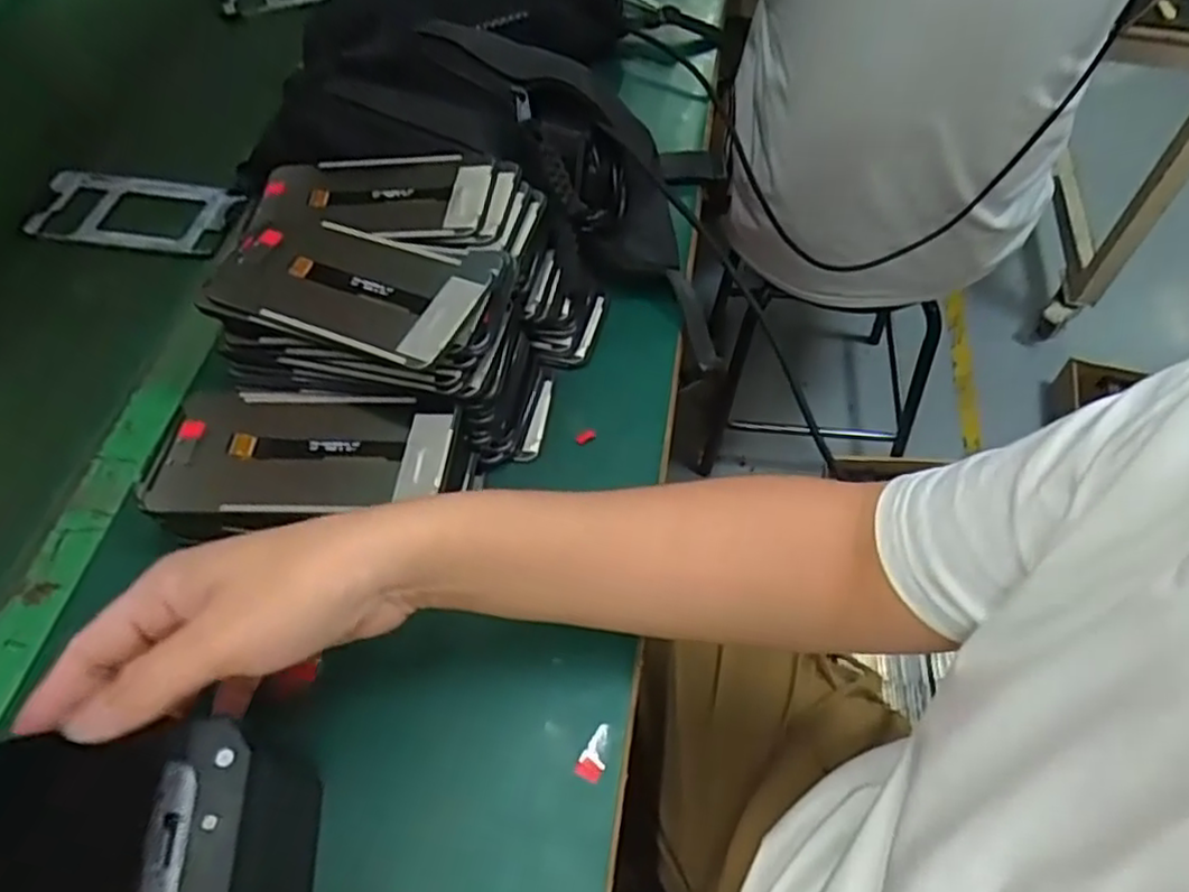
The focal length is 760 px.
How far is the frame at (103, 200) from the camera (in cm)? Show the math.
Edges: (45, 202), (231, 223)
Real size ≈ 14.6 cm
Apparent size = √((231 - 45)² + (223 - 202)²) = 187 px
Depth = focal length × real size / apparent size = 760 × 14.6 / 187 = 59.3 cm
